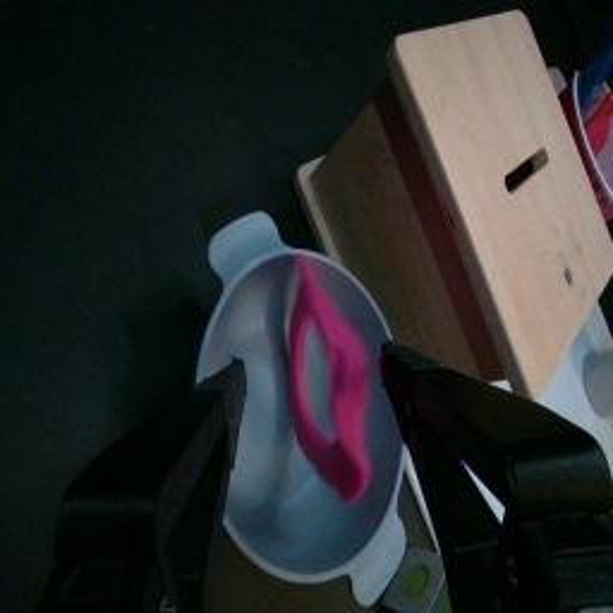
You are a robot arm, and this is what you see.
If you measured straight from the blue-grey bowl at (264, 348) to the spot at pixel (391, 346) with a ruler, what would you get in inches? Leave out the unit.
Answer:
4.3
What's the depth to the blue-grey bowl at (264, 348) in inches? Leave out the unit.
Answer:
9.0
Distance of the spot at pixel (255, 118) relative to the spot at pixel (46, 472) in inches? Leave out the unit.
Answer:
8.1
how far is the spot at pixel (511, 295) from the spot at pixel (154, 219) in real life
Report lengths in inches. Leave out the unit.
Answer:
7.9
